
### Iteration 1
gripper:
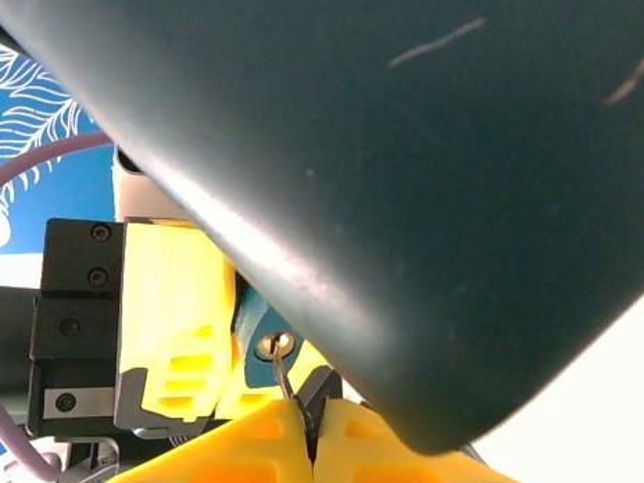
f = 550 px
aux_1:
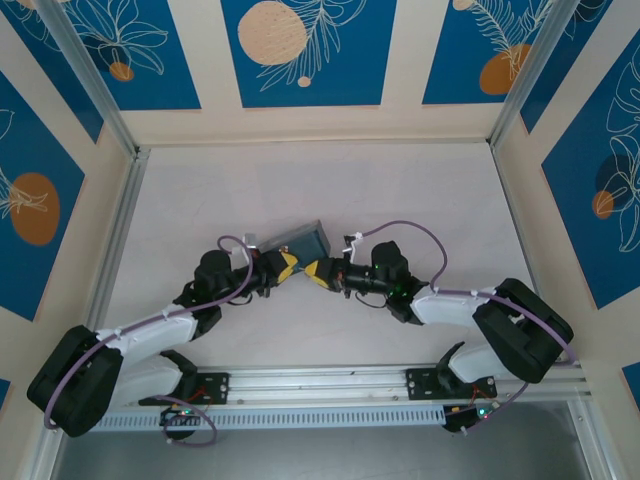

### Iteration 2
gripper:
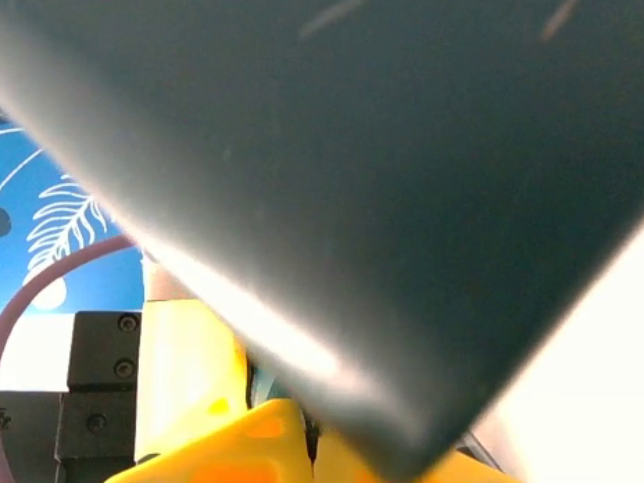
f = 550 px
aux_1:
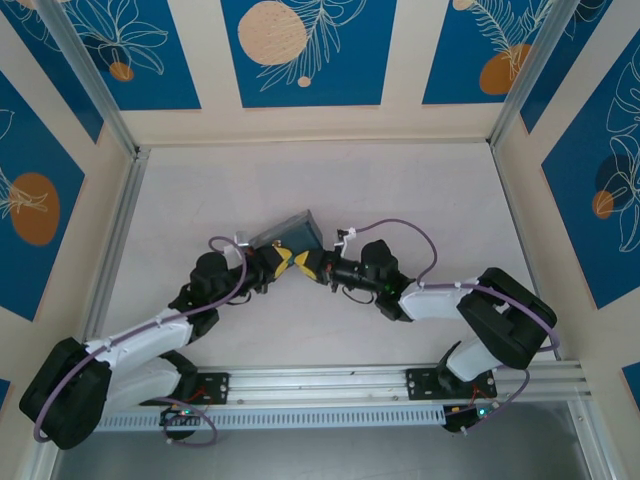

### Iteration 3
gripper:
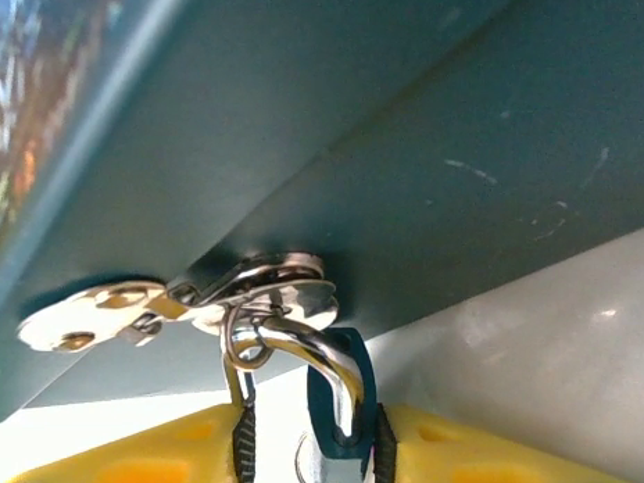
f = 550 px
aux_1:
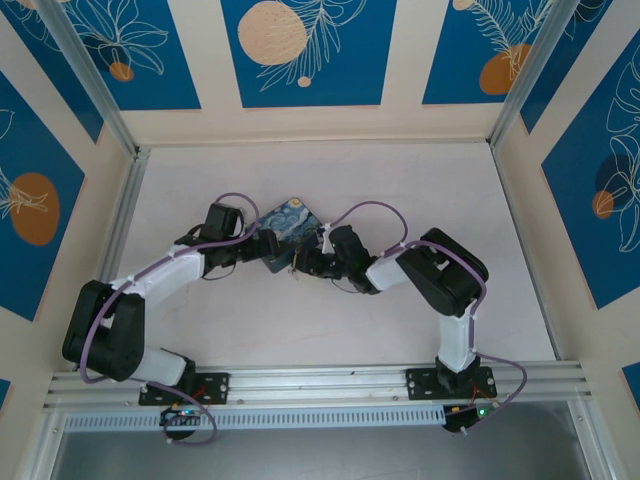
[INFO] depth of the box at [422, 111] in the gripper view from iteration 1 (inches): 1.5
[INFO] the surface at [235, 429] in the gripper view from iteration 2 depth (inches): 3.1
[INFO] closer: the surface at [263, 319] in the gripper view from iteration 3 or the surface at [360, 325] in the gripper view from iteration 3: surface at [263, 319] in the gripper view from iteration 3
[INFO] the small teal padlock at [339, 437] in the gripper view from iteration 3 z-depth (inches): 3.5
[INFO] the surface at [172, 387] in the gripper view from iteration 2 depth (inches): 4.3
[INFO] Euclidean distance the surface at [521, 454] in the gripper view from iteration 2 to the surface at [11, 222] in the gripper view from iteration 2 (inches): 22.9
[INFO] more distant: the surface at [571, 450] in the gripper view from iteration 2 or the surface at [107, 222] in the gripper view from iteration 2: surface at [107, 222] in the gripper view from iteration 2
